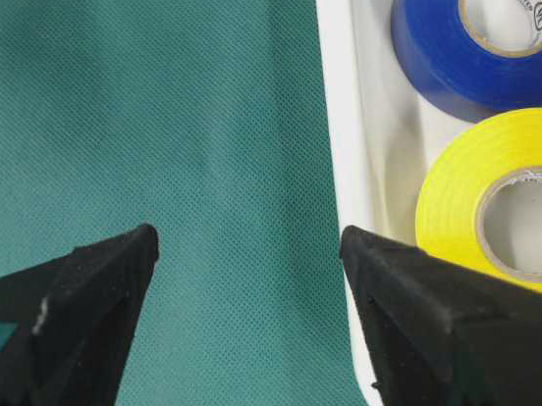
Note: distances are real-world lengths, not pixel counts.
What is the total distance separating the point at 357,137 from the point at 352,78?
18 millimetres

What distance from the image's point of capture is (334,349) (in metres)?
0.222

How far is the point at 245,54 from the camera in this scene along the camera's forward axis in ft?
0.770

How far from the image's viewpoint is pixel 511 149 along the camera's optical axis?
0.205 m

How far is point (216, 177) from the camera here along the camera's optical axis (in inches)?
8.97

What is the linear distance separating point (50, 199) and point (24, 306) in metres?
0.135

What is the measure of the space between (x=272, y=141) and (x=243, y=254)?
42 millimetres

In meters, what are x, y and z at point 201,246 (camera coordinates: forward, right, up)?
(0.224, -0.024, -0.015)

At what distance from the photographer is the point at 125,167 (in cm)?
22.6

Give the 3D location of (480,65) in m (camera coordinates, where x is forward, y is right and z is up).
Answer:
(0.219, 0.071, 0.047)

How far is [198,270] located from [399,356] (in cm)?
11.1

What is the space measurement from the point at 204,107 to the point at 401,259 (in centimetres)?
12.8

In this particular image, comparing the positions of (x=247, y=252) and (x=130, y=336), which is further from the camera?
(x=247, y=252)

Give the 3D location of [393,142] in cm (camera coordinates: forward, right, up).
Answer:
(23.2, 4.4, 2.2)

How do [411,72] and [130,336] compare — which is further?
[411,72]

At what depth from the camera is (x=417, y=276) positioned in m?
0.110

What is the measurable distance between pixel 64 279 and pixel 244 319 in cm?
12.0

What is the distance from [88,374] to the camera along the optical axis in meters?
0.120

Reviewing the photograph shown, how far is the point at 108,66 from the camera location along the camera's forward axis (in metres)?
0.230

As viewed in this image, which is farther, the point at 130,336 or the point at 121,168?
the point at 121,168

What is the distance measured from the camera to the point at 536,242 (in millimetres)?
228
